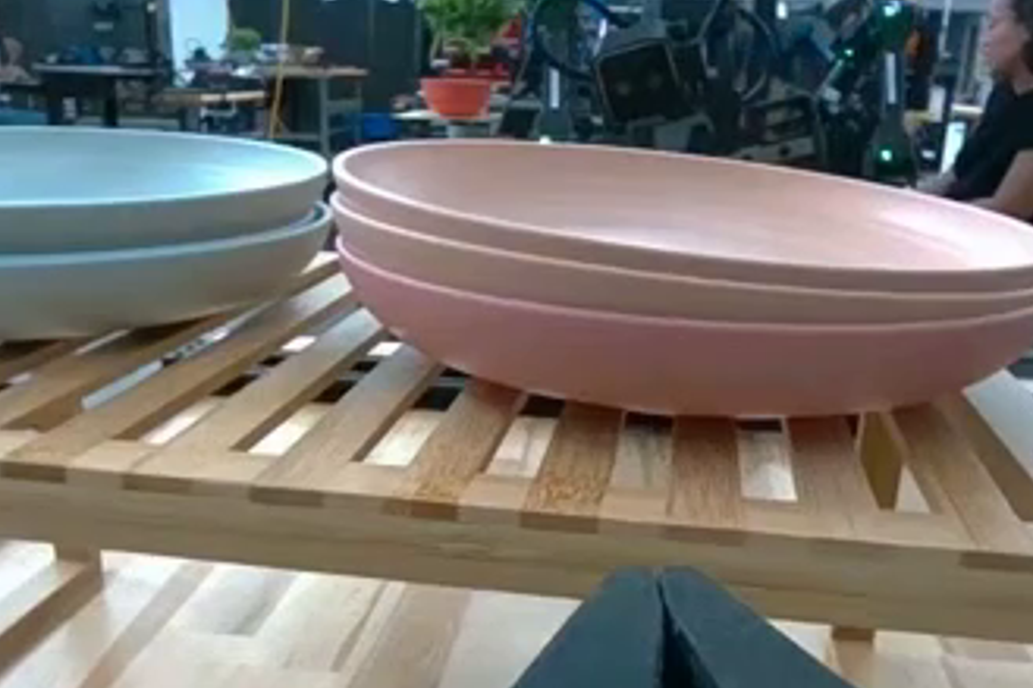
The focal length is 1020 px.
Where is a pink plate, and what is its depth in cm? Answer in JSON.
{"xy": [582, 353], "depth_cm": 21.9}
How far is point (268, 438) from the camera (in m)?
0.24
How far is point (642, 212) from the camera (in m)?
0.34
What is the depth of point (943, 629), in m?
0.20
